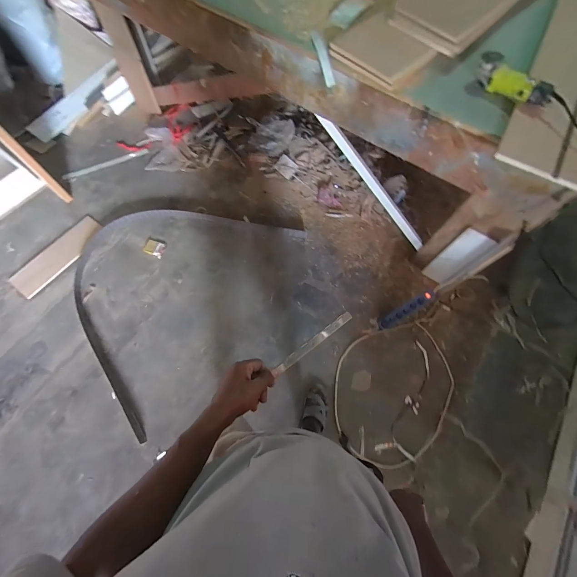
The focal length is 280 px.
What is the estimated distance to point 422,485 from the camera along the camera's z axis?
1243 mm

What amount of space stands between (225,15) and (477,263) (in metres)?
1.521

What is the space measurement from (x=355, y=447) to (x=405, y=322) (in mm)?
657

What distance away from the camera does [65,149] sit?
1989 mm

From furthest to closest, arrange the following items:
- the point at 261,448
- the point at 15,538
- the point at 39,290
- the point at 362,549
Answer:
1. the point at 39,290
2. the point at 15,538
3. the point at 261,448
4. the point at 362,549

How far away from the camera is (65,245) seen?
1.642 metres

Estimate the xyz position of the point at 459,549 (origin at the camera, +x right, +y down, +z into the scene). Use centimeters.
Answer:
(73.8, 112.9, 122.0)

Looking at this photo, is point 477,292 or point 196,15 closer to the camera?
point 196,15

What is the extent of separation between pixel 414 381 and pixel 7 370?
78.64 inches

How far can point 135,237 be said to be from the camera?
1.647 metres

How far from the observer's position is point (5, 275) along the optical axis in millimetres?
1532

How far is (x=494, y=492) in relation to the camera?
4.157ft

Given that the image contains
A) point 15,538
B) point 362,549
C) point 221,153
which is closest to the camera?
point 362,549

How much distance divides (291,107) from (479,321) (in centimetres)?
192.6

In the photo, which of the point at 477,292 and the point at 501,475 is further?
the point at 477,292

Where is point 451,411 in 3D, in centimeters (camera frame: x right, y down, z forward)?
(78.9, 59.4, 136.6)

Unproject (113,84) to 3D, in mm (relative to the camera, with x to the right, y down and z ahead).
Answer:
(-1238, -1443, 1998)

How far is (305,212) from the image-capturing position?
1.821m

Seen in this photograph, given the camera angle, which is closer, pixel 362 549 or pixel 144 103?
pixel 362 549

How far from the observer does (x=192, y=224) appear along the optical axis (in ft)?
5.635

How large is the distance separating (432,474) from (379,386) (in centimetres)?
44.6

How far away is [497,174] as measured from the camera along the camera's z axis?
39.49 inches

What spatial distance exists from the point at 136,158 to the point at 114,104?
1.759 ft
